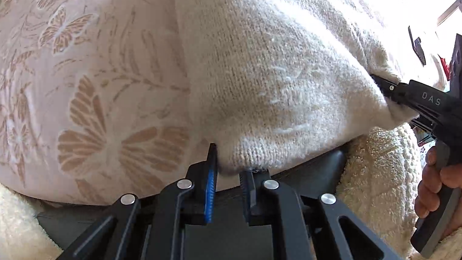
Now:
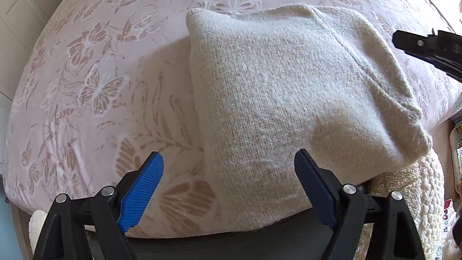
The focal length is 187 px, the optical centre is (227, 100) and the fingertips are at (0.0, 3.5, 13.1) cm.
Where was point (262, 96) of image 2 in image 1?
[267, 5]
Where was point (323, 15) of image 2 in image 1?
out of view
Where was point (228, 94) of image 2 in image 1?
[225, 2]
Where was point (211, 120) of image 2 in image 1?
[202, 32]
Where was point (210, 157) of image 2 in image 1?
[199, 75]
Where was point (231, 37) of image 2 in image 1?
out of view
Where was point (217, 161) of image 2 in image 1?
[209, 75]
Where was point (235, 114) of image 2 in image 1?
[235, 20]
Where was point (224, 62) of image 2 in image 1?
out of view
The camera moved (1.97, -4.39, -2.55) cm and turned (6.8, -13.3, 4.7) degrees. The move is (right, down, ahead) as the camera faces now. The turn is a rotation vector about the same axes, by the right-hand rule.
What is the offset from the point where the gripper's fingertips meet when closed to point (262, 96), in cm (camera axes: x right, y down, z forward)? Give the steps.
Same point in image 1: (267, 5)
Lens distortion: too large to triangulate
Depth by eye ≈ 15.1 cm
Right of the camera = (x - centre x) * depth / focal length = (262 - 227) * 15.1 / 187 = 2.8 cm
Down from the camera = (y - centre y) * depth / focal length = (96 - 100) * 15.1 / 187 = -0.3 cm
Offset = (right, down, depth) - fingertips = (2.8, -0.3, 15.1) - (0.0, 3.5, 13.1) = (2.8, -3.8, 2.0) cm
Between the fingers? no
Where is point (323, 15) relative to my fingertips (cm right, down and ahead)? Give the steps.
Same point in image 1: out of view, so can't triangulate
Depth by eye ≈ 20.4 cm
Right of the camera ≈ 12.7 cm
Down from the camera ≈ -11.2 cm
Offset = (right, down, depth) - fingertips = (12.7, -11.2, 20.4) - (0.0, 3.5, 13.1) = (12.7, -14.7, 7.3) cm
Between the fingers? no
